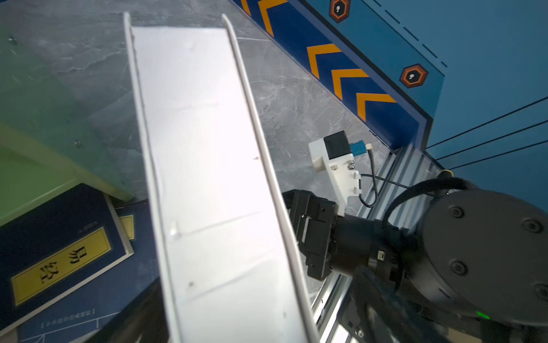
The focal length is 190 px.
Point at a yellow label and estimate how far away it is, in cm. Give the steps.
Position in the image: (56, 267)
Opposite edges: (53, 254), (65, 276)
Size in the image = √((65 − 53)² + (276 − 254)²) = 25 px
True size ≈ 2.9 cm
Distance = focal length × true size ÷ size in the image = 190 × 2.9 ÷ 25 = 22.0 cm
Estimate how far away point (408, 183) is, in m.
0.437
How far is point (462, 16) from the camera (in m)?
0.296
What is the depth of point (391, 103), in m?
0.444
